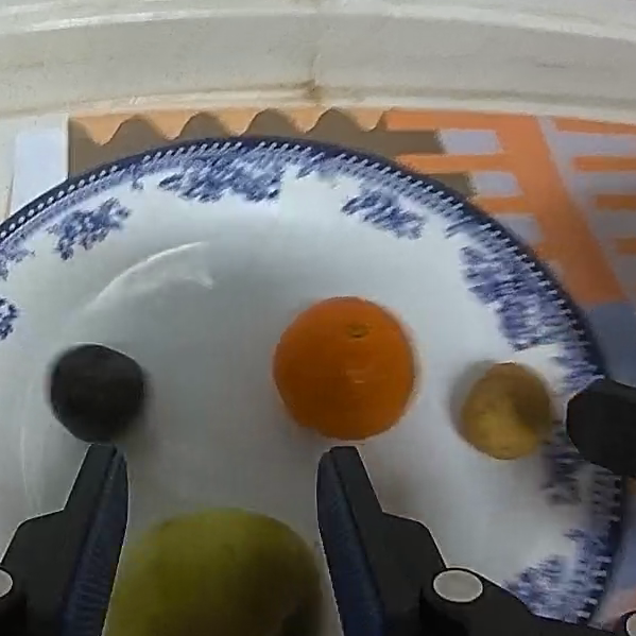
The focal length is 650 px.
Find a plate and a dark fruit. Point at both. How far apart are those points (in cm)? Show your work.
Plate: pixel (178, 255), depth ≈ 22.0 cm
Dark fruit: pixel (97, 390), depth ≈ 17.7 cm
Gap in the image plane ≈ 4.5 cm
Depth gap = 22.0 - 17.7 = 4.3 cm
Total distance = √(gap in the image plane² + depth gap²) = √(4.5² + 4.3²) = 6.2 cm
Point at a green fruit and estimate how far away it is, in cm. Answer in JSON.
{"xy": [215, 619], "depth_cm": 11.2}
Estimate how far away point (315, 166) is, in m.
0.238
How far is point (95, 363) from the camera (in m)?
0.179
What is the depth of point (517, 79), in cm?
29.1
